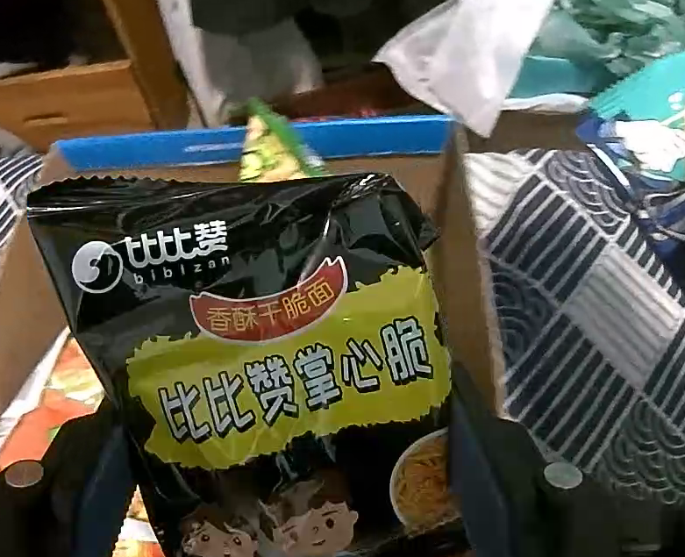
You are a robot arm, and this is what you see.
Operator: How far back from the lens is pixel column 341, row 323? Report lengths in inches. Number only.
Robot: 4.1
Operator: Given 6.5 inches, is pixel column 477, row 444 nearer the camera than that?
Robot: Yes
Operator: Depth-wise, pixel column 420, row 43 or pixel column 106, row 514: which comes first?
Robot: pixel column 106, row 514
